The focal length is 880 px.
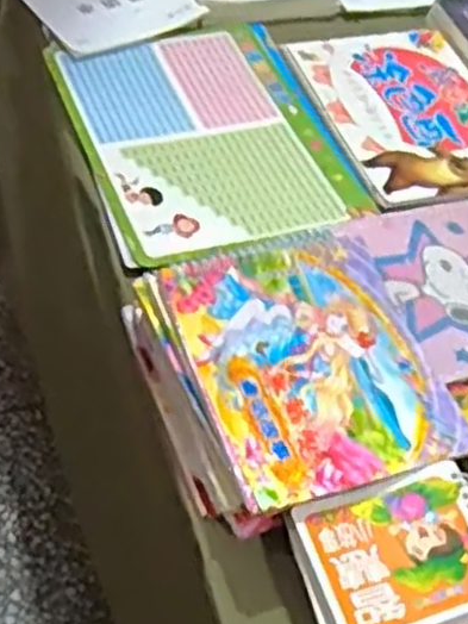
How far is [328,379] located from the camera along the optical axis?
0.67 metres

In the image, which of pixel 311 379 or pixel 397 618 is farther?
pixel 311 379

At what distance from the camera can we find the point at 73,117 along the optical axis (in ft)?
3.05

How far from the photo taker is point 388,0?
3.771ft

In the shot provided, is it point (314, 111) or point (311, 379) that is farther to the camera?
point (314, 111)

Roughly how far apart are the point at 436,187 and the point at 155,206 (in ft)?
0.95

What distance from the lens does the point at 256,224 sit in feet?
2.80

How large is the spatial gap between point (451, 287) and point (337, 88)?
31.7cm

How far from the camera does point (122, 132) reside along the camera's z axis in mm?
935

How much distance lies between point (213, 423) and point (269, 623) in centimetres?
14.3

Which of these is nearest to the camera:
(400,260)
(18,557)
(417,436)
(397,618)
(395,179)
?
(397,618)

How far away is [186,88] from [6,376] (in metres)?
0.58

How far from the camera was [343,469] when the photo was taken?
61.6 cm

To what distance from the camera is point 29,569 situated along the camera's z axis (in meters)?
1.16

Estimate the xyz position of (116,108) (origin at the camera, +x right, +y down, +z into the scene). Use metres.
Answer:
(-0.127, -0.219, 0.958)

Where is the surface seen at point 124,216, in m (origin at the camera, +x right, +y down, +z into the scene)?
(-0.104, -0.091, 0.841)

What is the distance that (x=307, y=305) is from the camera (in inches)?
27.83

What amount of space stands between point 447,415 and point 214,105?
0.48 meters

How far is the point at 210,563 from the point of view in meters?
0.63

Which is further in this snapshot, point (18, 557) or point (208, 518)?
point (18, 557)

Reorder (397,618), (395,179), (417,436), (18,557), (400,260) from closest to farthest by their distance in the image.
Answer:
(397,618) < (417,436) < (400,260) < (395,179) < (18,557)

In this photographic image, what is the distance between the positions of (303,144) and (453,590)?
0.52 metres

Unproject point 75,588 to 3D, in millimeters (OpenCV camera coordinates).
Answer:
(-206, 361, 1147)
